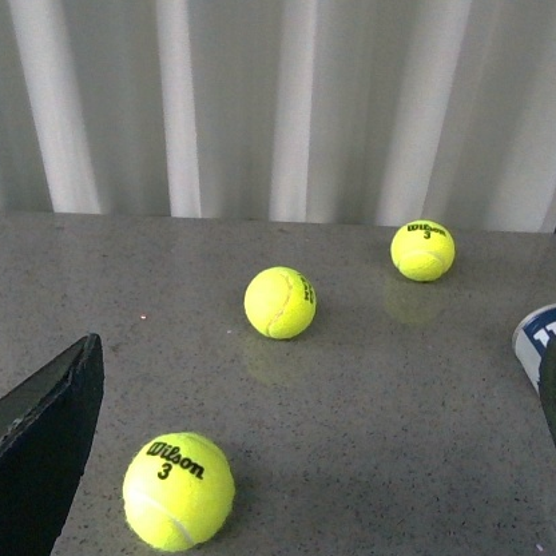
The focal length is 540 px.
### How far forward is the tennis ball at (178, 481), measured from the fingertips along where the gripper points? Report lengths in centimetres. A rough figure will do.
Looks like 12 cm.

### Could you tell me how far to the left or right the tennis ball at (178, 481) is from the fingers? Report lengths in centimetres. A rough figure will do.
6 cm left or so.

